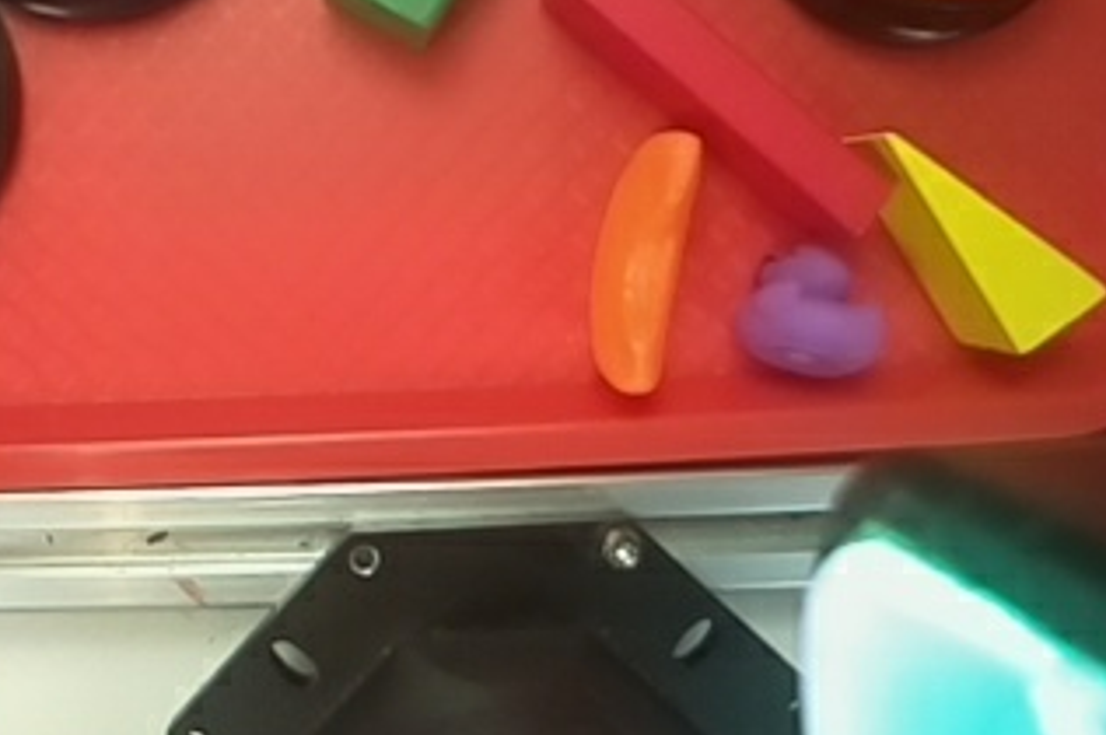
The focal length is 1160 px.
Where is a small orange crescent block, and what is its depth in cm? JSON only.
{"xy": [652, 201], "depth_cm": 27.1}
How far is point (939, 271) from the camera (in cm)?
27.7
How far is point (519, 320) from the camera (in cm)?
28.8
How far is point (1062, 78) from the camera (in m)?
0.297
